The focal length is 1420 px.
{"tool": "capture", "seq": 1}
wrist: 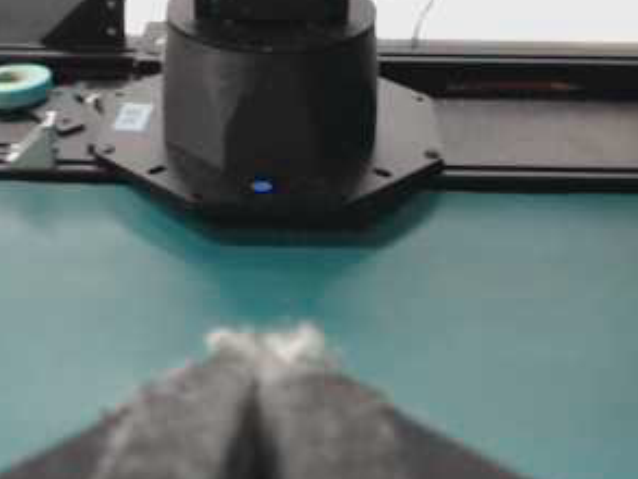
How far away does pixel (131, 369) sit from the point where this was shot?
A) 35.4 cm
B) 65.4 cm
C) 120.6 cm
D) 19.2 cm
B) 65.4 cm
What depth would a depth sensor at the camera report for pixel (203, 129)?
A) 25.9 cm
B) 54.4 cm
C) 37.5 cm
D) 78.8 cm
D) 78.8 cm
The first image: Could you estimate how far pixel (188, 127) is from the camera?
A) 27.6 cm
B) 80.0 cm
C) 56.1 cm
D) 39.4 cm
B) 80.0 cm
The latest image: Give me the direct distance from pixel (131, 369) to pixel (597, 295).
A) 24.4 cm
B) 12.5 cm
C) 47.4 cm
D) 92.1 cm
A) 24.4 cm
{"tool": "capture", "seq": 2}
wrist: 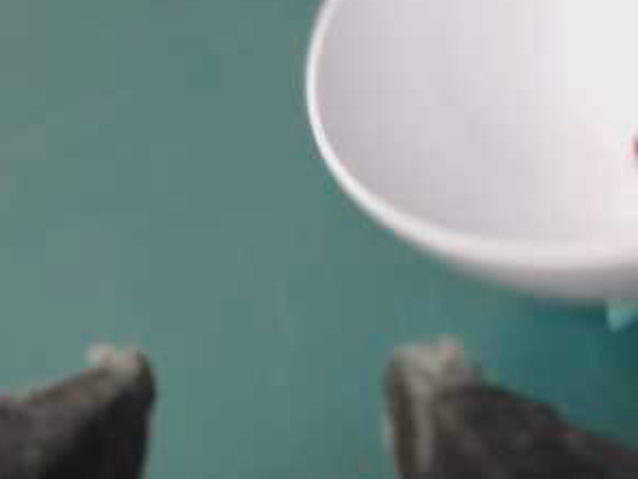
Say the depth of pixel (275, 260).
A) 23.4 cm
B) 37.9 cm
B) 37.9 cm
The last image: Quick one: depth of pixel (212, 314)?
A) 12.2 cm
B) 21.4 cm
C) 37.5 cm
C) 37.5 cm
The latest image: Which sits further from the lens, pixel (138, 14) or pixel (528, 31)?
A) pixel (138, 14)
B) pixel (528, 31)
A) pixel (138, 14)
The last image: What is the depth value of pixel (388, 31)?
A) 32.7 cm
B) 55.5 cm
A) 32.7 cm
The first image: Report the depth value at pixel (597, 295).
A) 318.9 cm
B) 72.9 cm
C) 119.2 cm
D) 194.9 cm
B) 72.9 cm
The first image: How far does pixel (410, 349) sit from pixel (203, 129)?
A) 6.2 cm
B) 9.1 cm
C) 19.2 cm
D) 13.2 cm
C) 19.2 cm
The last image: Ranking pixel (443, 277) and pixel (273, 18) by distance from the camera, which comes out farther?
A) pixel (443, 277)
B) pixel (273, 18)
B) pixel (273, 18)
